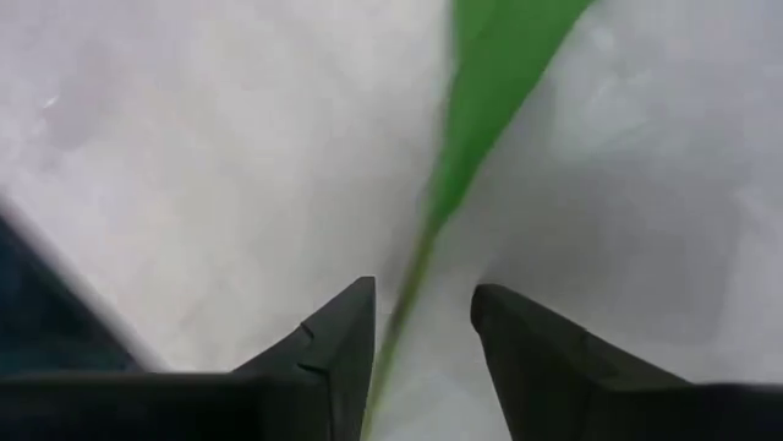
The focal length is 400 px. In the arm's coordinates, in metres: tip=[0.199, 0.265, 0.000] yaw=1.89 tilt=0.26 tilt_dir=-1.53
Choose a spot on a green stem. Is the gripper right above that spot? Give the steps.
Green stem: at (422, 251)
Going straight down, the gripper lands at: (433, 286)
Offset right in the picture ≈ -0.003 m
Offset up in the picture ≈ 0.010 m
Picture right, in the arm's axes = (cos(yaw), sin(yaw)) = (cos(1.89), sin(1.89)) = (-0.314, 0.949)
Picture up, in the arm's axes = (-sin(yaw), cos(yaw)) = (-0.949, -0.314)
Move = offset right × picture right + offset up × picture up = -0.003 × (-0.314, 0.949) + 0.010 × (-0.949, -0.314) = (-0.009, -0.006) m
New position = tip + move = (0.199, 0.265) + (-0.009, -0.006) = (0.190, 0.259) m
Length of the move = √((-0.009)² + (-0.006)²) = 0.011 m
Lined up (within 0.02 m)? 0.011 < 0.02, so yes
